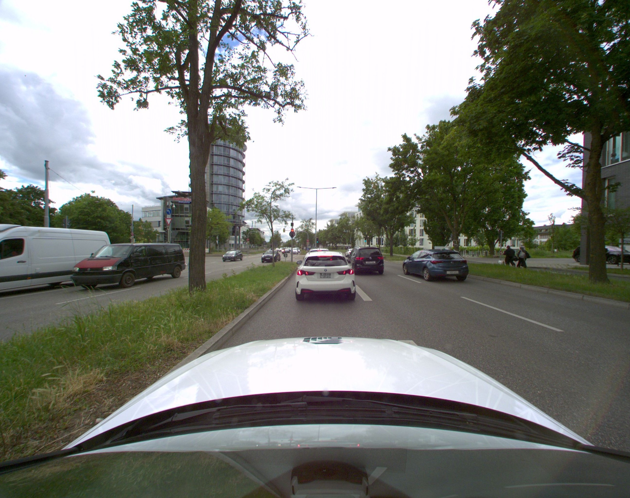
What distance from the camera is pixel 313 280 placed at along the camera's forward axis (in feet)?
21.7

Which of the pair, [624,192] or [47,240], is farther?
[624,192]

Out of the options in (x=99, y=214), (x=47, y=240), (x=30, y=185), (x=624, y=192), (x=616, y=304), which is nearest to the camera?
(x=616, y=304)

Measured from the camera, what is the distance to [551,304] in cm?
613

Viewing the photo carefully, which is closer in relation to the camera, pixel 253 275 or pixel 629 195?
pixel 253 275

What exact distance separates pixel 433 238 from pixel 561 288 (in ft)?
87.7

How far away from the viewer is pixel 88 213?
1812 inches

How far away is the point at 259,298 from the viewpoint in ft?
21.9

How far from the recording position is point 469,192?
1865 cm

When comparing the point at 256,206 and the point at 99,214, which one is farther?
the point at 99,214

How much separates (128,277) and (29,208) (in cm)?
7131

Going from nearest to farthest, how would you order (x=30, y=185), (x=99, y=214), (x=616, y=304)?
(x=616, y=304), (x=99, y=214), (x=30, y=185)

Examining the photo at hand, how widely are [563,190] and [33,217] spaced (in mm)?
88375

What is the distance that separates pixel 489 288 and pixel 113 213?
71761 mm

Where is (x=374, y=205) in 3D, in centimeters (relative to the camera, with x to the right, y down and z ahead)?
(705, -531, 3019)

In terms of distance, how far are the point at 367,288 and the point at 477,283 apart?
4895 millimetres

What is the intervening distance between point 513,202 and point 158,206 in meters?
88.8

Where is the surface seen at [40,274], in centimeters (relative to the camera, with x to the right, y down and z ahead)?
(-1104, 106, 933)

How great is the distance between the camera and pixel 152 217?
7725cm

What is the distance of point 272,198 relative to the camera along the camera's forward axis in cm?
1630

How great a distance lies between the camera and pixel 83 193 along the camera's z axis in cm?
5105

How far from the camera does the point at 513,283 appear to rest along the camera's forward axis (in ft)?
29.9

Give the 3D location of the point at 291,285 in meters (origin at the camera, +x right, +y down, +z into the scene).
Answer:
(-1.20, 1.60, 10.03)
